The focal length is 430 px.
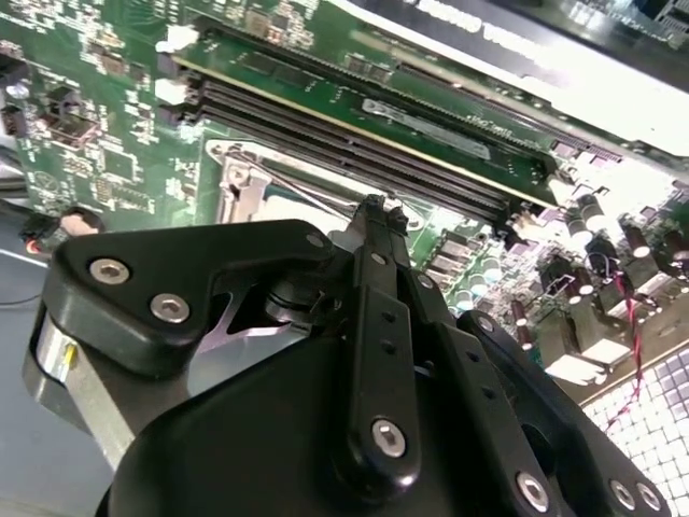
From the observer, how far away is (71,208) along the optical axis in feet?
0.738

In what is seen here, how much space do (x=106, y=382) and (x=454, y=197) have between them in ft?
0.487

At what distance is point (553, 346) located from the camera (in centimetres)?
21.3

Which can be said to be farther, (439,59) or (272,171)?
(272,171)

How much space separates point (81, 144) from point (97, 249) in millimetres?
136

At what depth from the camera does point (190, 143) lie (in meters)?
0.187

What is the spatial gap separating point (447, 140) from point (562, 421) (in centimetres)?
9.4

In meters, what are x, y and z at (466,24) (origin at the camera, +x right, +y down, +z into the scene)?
(0.023, -0.042, 0.077)

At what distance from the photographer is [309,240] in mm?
111

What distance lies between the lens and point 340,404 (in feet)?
0.225

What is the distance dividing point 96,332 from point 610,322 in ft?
0.691

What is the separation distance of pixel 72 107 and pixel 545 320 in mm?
249

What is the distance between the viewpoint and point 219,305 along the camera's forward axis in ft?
0.313

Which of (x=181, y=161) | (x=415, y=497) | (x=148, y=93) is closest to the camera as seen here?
(x=415, y=497)

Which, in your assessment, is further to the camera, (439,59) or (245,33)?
(245,33)

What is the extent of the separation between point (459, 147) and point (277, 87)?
64mm

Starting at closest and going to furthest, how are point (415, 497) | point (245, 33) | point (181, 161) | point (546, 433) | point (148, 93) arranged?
1. point (415, 497)
2. point (546, 433)
3. point (245, 33)
4. point (148, 93)
5. point (181, 161)

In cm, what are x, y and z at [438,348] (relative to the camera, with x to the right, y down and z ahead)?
(2.1, 2.0, 9.4)

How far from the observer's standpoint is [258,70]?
5.41 inches

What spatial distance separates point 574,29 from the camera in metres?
0.080

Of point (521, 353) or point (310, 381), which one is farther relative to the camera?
point (521, 353)

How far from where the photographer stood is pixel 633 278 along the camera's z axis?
0.621 ft

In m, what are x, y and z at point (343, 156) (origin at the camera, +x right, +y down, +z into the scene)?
(0.001, -0.041, 0.175)
